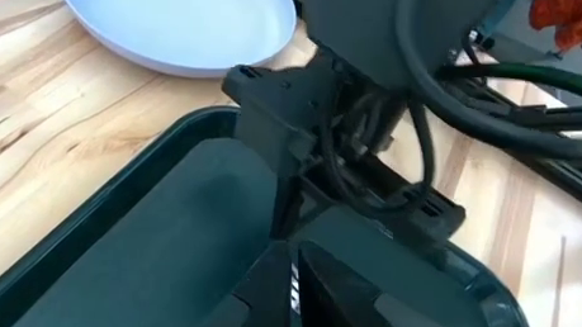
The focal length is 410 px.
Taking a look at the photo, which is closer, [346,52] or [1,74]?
[346,52]

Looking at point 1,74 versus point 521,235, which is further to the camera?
point 521,235

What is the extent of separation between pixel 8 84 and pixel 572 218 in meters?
0.604

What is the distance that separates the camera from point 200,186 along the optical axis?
0.341 meters

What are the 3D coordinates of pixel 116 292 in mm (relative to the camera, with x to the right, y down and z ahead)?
(-121, 89, 268)

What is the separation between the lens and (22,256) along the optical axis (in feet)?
0.854

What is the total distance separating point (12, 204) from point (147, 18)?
24.2cm

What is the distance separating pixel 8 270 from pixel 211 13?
344 millimetres

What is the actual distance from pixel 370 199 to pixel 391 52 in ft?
0.318

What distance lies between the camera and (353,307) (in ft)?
0.226

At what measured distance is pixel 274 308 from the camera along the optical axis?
0.067 m

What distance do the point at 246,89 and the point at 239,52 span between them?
0.243 metres

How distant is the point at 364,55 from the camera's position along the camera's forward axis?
165mm

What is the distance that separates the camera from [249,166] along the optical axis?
37.2cm

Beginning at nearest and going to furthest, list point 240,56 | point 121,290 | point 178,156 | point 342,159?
point 342,159, point 121,290, point 178,156, point 240,56

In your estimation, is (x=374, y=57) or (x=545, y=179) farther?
(x=545, y=179)

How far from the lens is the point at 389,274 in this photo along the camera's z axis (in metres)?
0.358

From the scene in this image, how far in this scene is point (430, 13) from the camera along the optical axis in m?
0.155

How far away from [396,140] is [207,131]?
21.5 cm

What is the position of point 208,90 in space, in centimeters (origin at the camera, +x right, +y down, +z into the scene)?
(-8.3, -7.3, 41.1)

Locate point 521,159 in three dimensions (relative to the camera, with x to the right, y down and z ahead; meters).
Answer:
(0.278, -0.004, 0.522)

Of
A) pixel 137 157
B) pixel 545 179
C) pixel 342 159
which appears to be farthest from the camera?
pixel 545 179

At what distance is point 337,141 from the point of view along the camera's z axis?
221 mm
